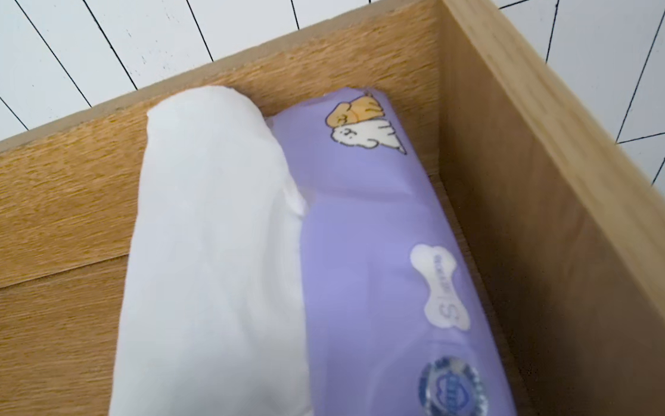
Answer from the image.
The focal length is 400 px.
Query: Find a tissue. Give the pixel, then the depth in mm.
Result: (213, 302), 93 mm
Query: Give me the depth of the spot at pixel (426, 412).
Result: 80 mm.
